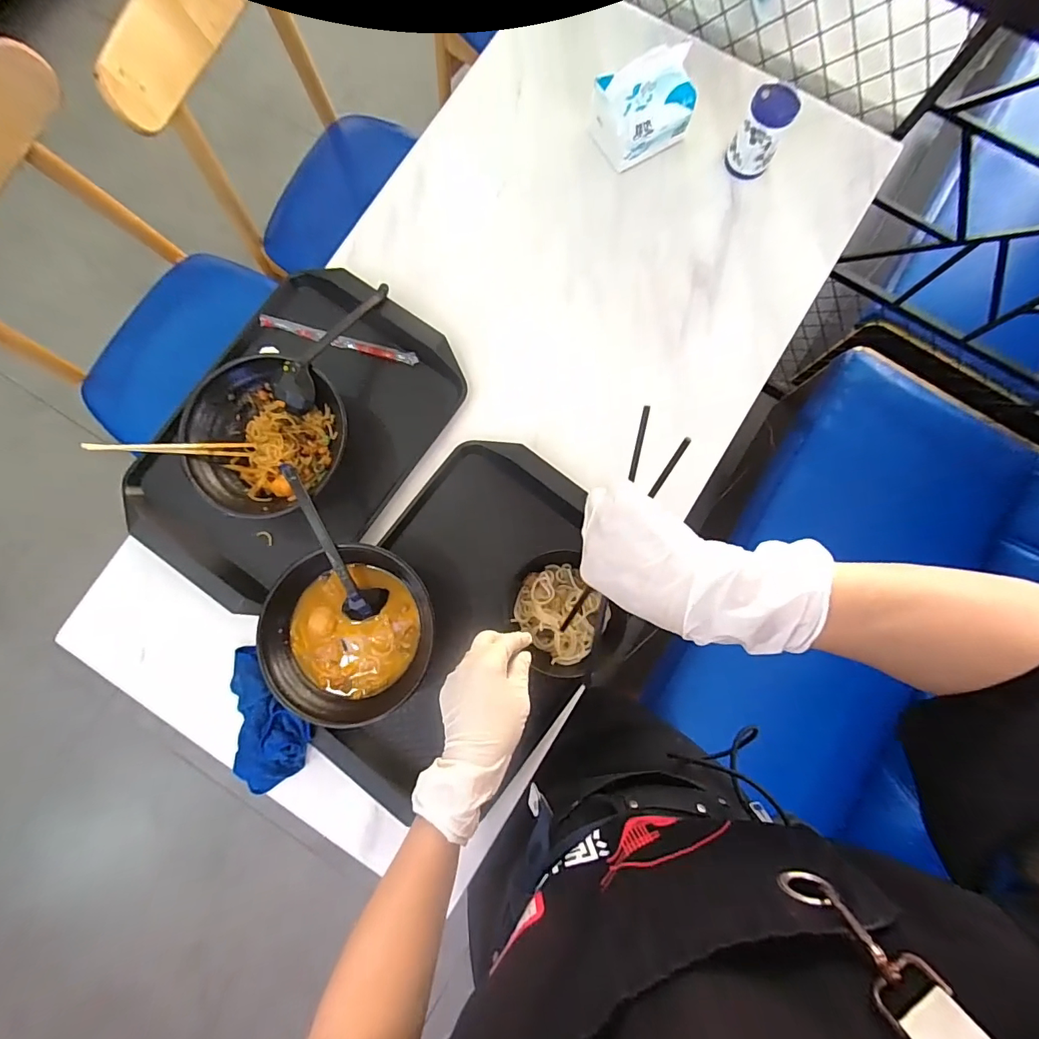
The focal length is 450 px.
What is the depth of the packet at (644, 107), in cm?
60.3
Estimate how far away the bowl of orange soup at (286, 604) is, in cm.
51.0
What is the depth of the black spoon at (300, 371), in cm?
56.3
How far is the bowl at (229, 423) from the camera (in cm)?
53.9
